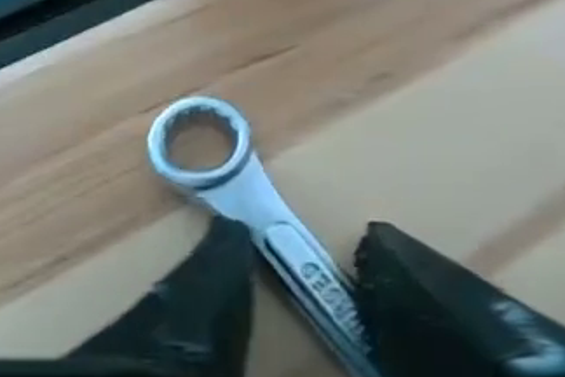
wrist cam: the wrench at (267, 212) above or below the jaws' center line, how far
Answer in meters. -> Up 0.01 meters
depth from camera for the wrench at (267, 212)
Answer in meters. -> 0.10 meters
